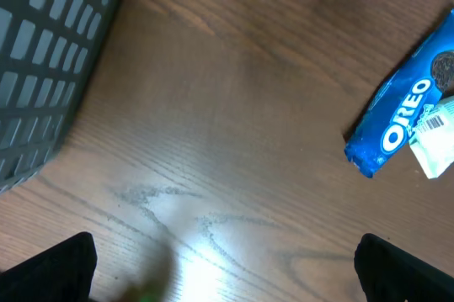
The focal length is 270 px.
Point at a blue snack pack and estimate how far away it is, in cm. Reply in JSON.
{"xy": [408, 96], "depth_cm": 29.4}
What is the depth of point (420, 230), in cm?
34.3
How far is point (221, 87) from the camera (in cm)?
32.5
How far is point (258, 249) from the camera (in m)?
0.351
